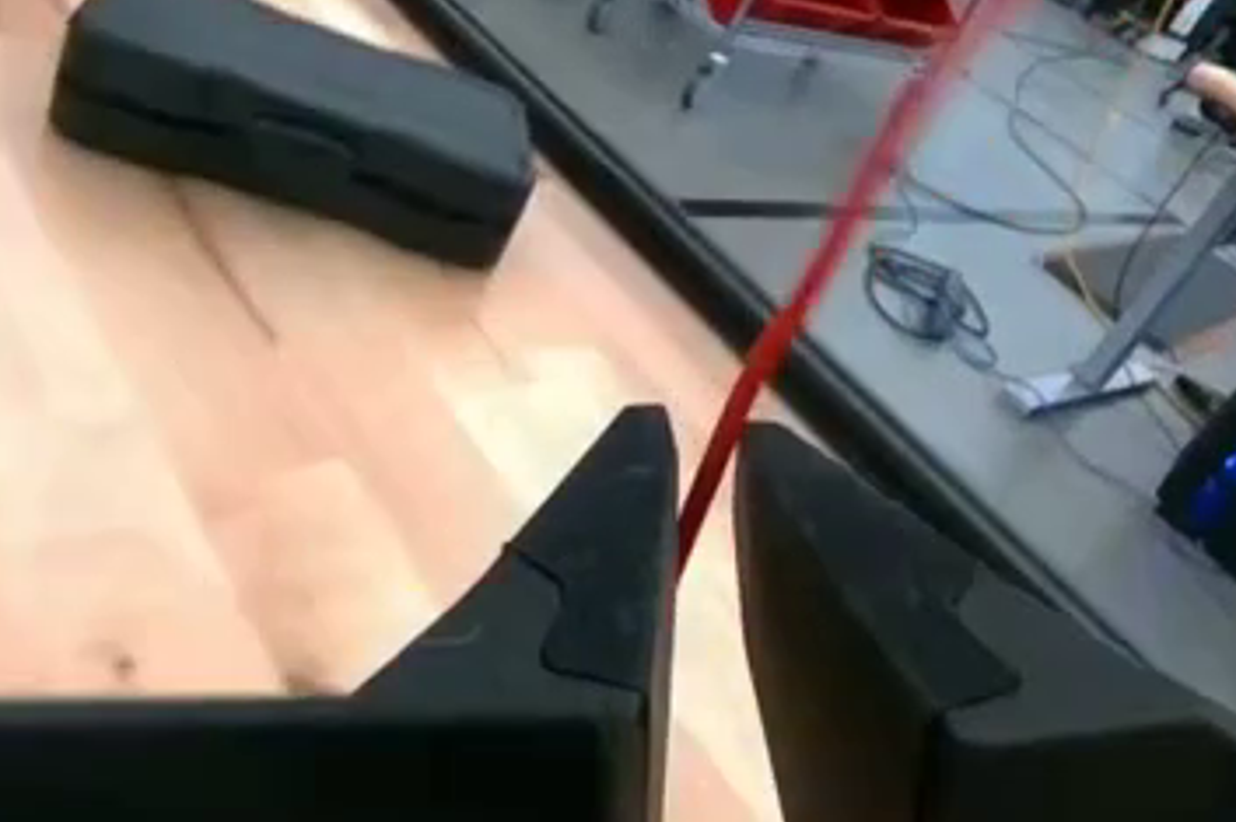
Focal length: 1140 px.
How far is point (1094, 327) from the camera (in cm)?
292.7
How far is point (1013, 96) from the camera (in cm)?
407.3
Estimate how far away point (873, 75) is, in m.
4.068
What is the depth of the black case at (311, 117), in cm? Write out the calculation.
Real size ≈ 15.3 cm
Edge pixels: (69, 37), (531, 190)
Size in pixels = sqrt((531 - 69)^2 + (190 - 37)^2) = 487 px
Depth = focal length * real size / size in pixels = 1140 * 15.3 / 487 = 35.8 cm
